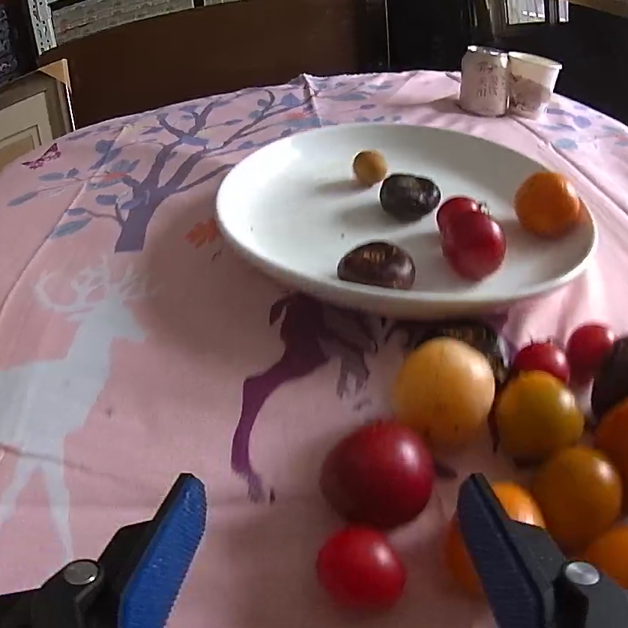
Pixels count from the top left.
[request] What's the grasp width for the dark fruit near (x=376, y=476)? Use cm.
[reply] ~3.9 cm
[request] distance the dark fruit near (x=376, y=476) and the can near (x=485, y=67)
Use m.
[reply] ~0.548 m
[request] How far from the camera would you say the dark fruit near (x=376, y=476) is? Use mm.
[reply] ~151 mm
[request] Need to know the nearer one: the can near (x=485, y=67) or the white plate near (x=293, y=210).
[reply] the white plate
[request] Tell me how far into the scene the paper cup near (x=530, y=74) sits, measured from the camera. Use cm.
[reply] ~46.6 cm
